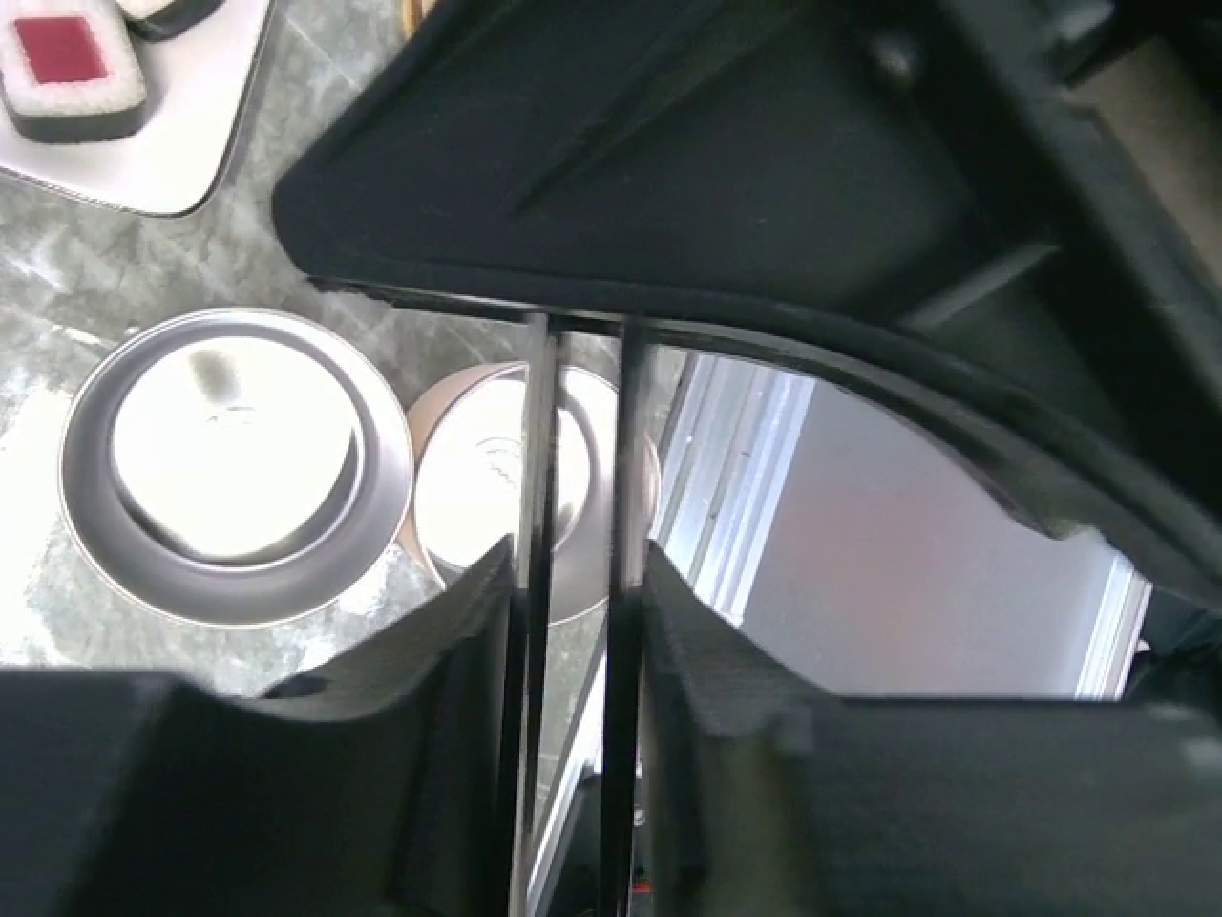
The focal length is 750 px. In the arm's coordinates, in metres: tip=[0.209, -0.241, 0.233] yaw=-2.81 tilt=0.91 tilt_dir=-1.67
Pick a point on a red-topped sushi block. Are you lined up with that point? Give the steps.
Red-topped sushi block: pixel (73, 81)
Spot straight below the gripper: (389, 474)
Offset right in the image ≈ -0.103 m
Offset up in the image ≈ 0.135 m
Image right, in the arm's axes = (cos(yaw), sin(yaw)) = (cos(-2.81), sin(-2.81)) = (-0.946, -0.326)
Image up, in the arm's axes = (-sin(yaw), cos(yaw)) = (0.326, -0.946)
Move = offset right * image right + offset up * image up = -0.103 * (-0.946, -0.326) + 0.135 * (0.326, -0.946) = (0.141, -0.094) m
Target = tip + move = (0.209, -0.241) + (0.141, -0.094) = (0.350, -0.335) m
Length of the move = sqrt(0.141^2 + (-0.094)^2) = 0.169 m
Lined up (within 0.02 m)? 0.169 >= 0.02, so no
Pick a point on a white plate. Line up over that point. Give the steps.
White plate: pixel (163, 170)
Spot straight below the gripper: (389, 474)
Offset right in the image ≈ -0.078 m
Offset up in the image ≈ 0.114 m
Image right, in the arm's axes = (cos(yaw), sin(yaw)) = (cos(-2.81), sin(-2.81)) = (-0.946, -0.326)
Image up, in the arm's axes = (-sin(yaw), cos(yaw)) = (0.326, -0.946)
Move = offset right * image right + offset up * image up = -0.078 * (-0.946, -0.326) + 0.114 * (0.326, -0.946) = (0.111, -0.082) m
Target = tip + move = (0.209, -0.241) + (0.111, -0.082) = (0.320, -0.323) m
Length of the move = sqrt(0.111^2 + (-0.082)^2) = 0.138 m
Already lined up (within 0.02 m)? 0.138 >= 0.02, so no
